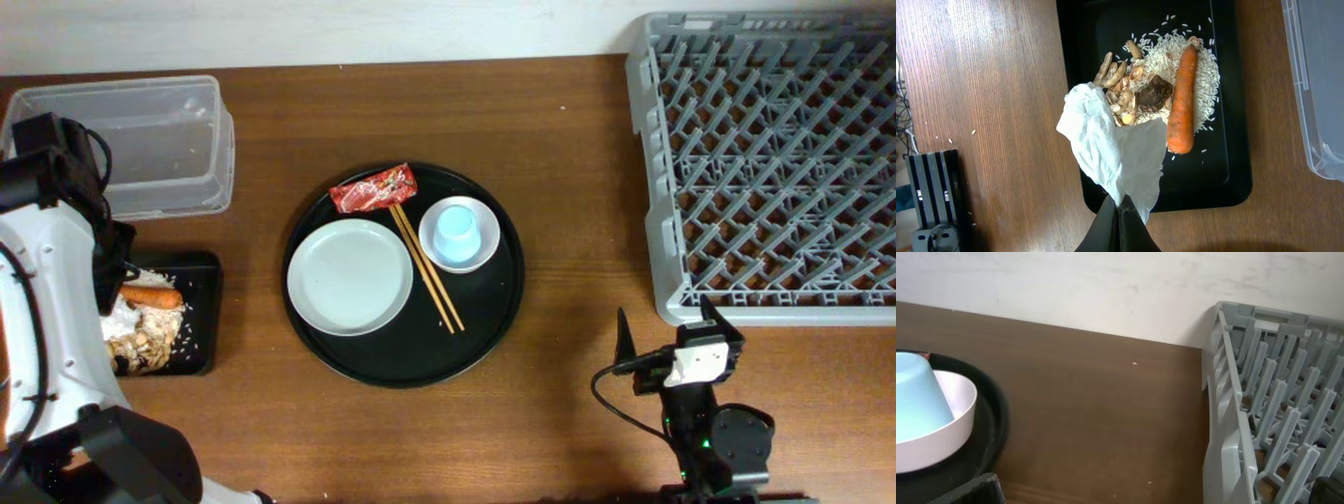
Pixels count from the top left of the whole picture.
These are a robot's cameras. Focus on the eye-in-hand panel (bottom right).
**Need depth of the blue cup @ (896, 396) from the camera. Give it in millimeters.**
Roughly 273 mm

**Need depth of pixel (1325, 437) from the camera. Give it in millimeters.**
Roughly 363 mm

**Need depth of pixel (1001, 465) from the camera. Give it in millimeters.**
Roughly 327 mm

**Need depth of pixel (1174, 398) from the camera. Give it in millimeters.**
Roughly 453 mm

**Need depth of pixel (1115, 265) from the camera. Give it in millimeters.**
Roughly 564 mm

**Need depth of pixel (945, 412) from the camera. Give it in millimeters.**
Roughly 309 mm

